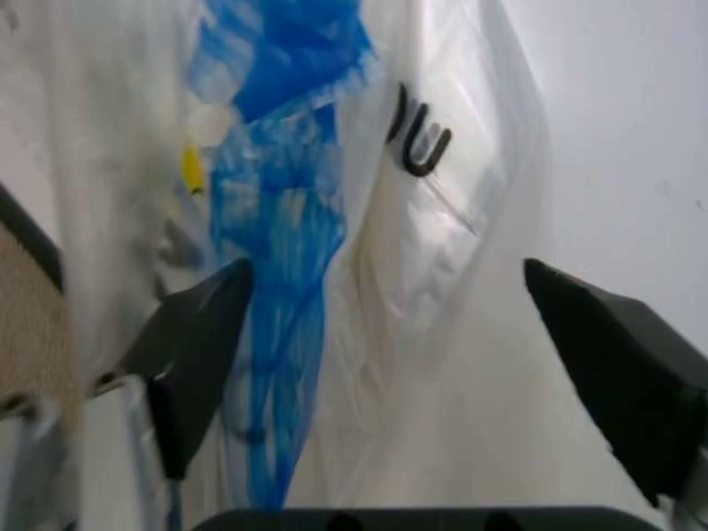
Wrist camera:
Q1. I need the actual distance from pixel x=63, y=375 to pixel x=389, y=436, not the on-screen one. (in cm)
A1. 46.1

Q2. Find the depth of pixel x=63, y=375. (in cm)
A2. 48.8

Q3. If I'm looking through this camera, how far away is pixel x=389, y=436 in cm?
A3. 32.3

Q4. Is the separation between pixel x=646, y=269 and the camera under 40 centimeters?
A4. yes

